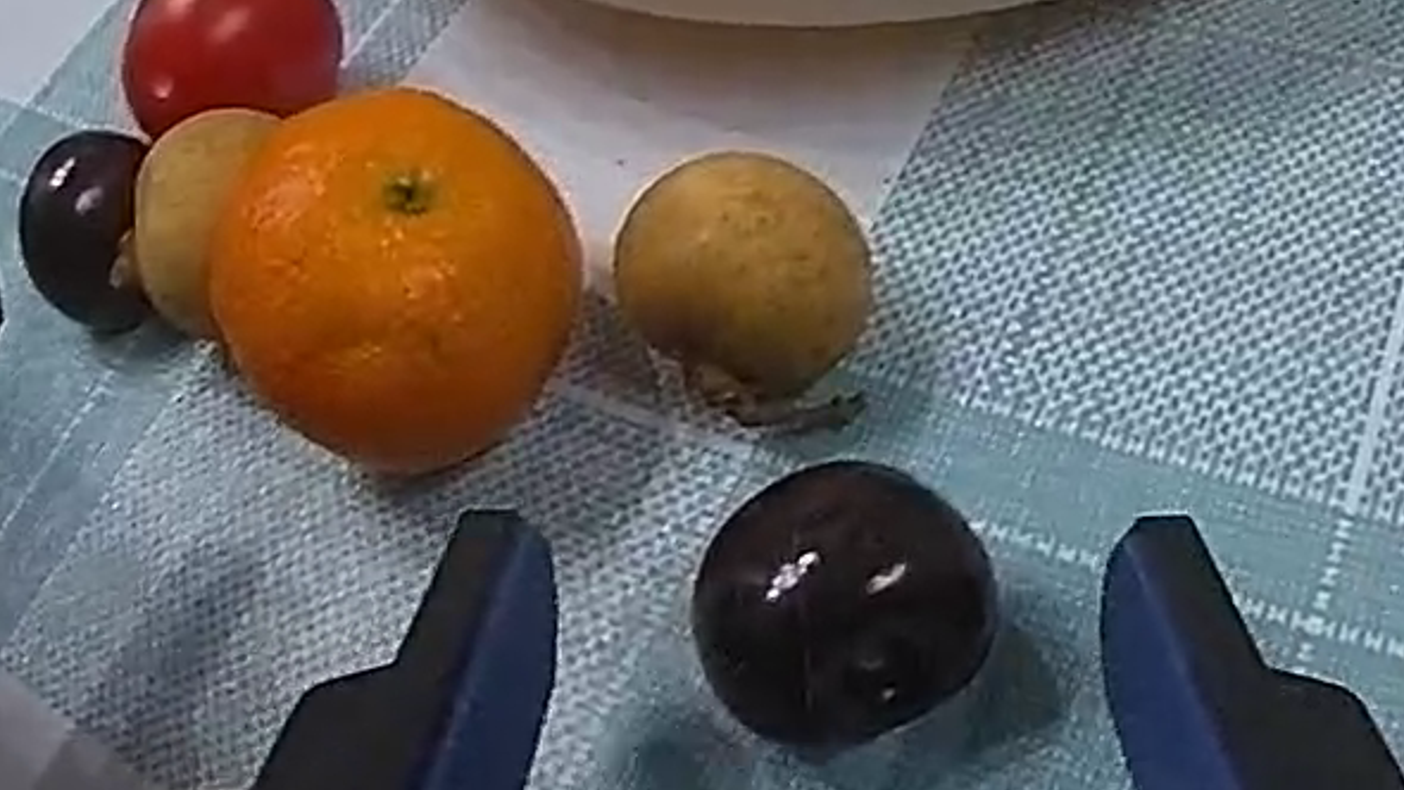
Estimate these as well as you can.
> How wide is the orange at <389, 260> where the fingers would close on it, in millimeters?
38
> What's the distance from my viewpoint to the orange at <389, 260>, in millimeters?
138
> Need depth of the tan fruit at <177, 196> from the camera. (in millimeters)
161
